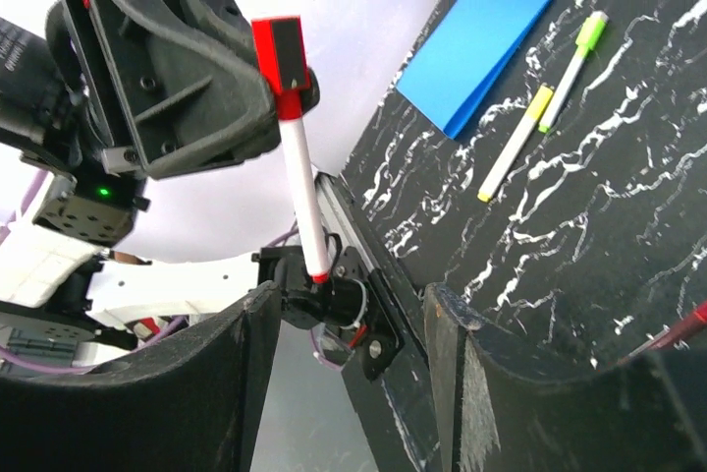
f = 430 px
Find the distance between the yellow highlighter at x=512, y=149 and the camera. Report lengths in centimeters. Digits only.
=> 41.9
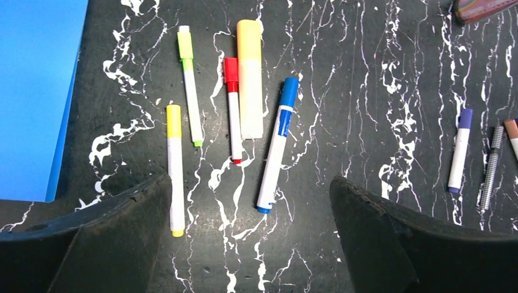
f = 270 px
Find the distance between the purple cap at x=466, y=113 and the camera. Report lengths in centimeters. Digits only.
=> 37.4
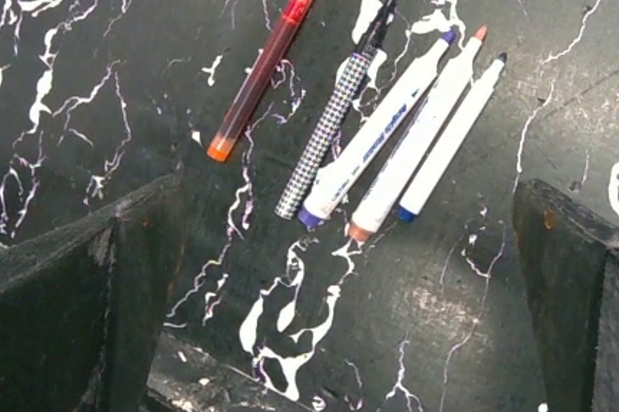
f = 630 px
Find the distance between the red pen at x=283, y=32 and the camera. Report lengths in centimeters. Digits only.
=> 30.1
